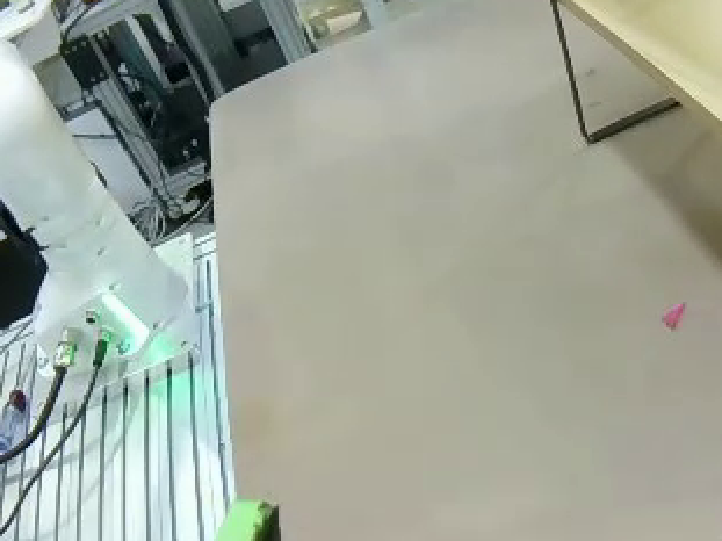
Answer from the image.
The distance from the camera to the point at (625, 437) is 517 mm.
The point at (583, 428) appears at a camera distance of 539 mm.
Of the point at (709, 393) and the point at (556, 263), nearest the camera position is the point at (709, 393).
